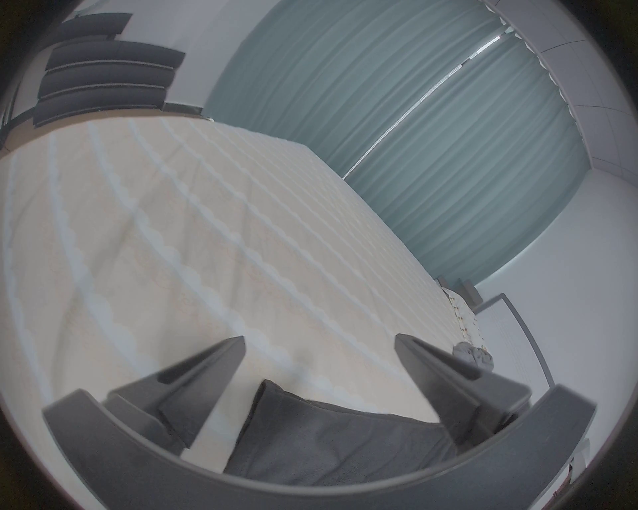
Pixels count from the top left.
From where this photo was taken, how far away is pixel [173, 182]?
Options: 18 centimetres | 8 centimetres | 12 centimetres | 6 centimetres

18 centimetres

depth check: pixel [314, 319] vs pixel [187, 310], which is farther
Options: pixel [187, 310] | pixel [314, 319]

pixel [314, 319]

Give me the depth of pixel [187, 333].
Options: 19 centimetres | 11 centimetres | 6 centimetres

11 centimetres

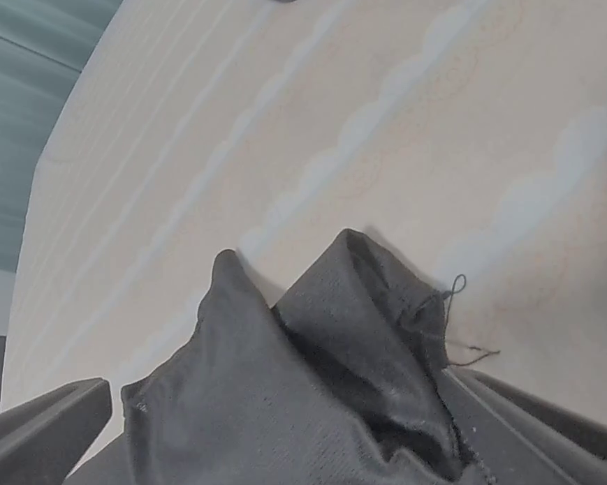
From where this photo was taken, how far away is pixel [262, 352]?
Options: 16 centimetres | 34 centimetres

16 centimetres

depth check: pixel [43, 362] vs pixel [390, 76], which is farther
Options: pixel [390, 76] | pixel [43, 362]

pixel [43, 362]

Give me the depth of pixel [251, 392].
Options: 16 centimetres | 6 centimetres | 10 centimetres

16 centimetres

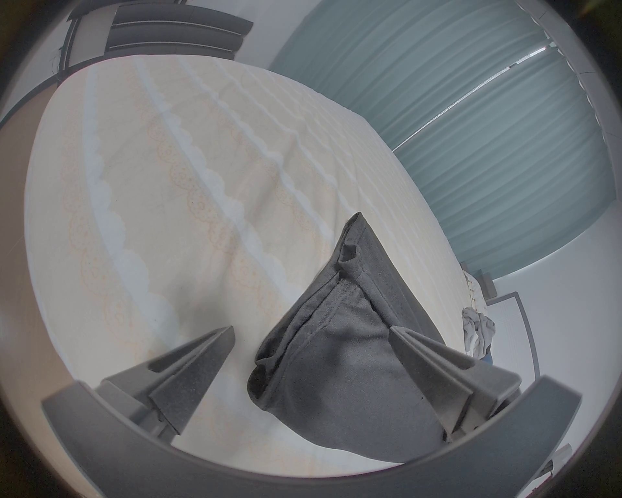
From where this photo was taken, how far away is pixel [410, 229]?
Options: 55 centimetres | 39 centimetres | 77 centimetres

39 centimetres

depth check: pixel [252, 139] vs pixel [288, 355], which is farther
Options: pixel [252, 139] | pixel [288, 355]

pixel [252, 139]

Give me the depth of pixel [219, 197].
Options: 22 centimetres | 6 centimetres | 11 centimetres

11 centimetres

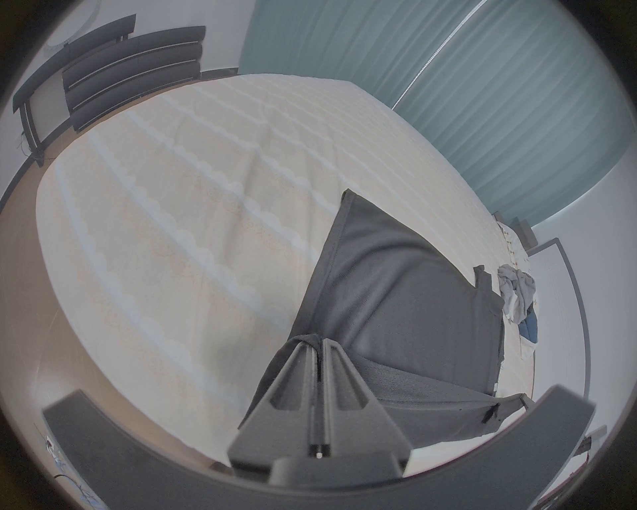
From where this photo was taken, how far away is pixel [360, 161]?
Options: 137 centimetres | 84 centimetres | 52 centimetres | 32 centimetres

32 centimetres

depth check: pixel [446, 313] vs pixel [234, 185], which is farther
Options: pixel [446, 313] | pixel [234, 185]

pixel [446, 313]

Give me the depth of pixel [368, 290].
Options: 19 centimetres | 42 centimetres | 9 centimetres | 4 centimetres

19 centimetres

